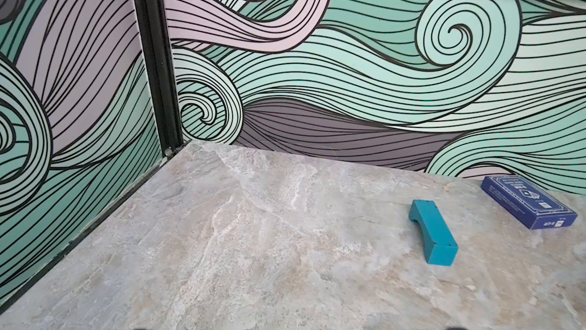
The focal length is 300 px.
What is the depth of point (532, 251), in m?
0.33
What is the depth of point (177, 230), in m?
0.33
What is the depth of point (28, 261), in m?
0.31
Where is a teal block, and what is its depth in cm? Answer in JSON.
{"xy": [440, 244], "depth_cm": 29.5}
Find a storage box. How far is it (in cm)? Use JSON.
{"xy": [537, 209], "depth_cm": 36.1}
